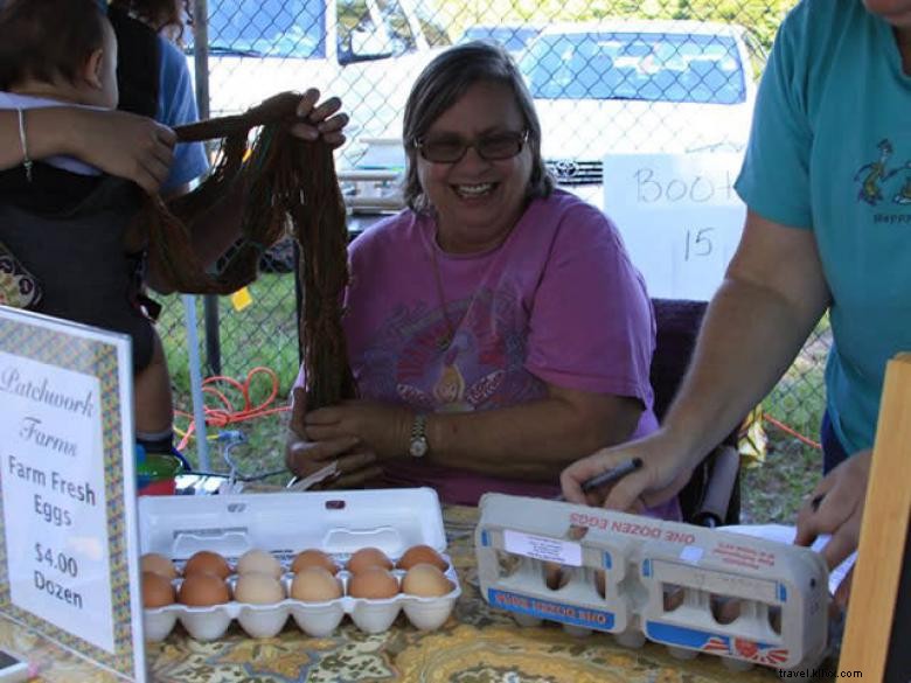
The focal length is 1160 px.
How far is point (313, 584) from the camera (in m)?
1.26
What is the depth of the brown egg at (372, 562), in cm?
133.3
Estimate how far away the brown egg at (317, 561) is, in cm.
132.8
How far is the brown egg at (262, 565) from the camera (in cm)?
131.0
